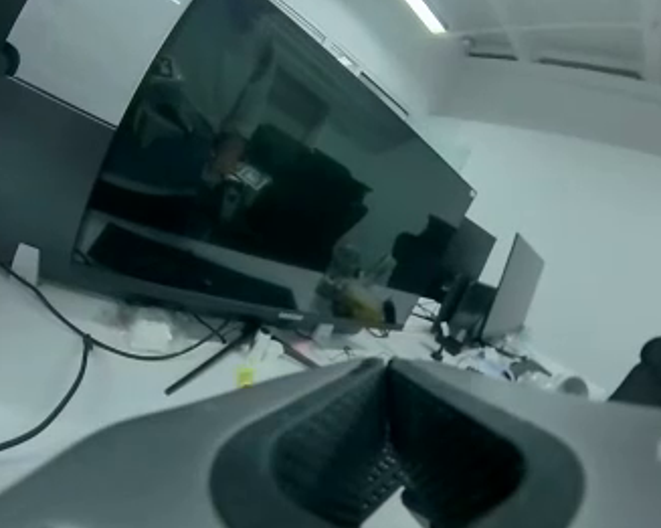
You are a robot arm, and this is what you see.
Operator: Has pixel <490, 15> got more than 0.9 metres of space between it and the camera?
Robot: Yes
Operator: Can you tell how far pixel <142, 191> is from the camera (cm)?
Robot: 30.3 centimetres
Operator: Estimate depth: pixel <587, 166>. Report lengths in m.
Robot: 2.098 metres
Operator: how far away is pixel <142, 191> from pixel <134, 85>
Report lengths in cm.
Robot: 256.2 centimetres
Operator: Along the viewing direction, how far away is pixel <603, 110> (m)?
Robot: 2.012 metres
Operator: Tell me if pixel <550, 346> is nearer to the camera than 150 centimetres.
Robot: No
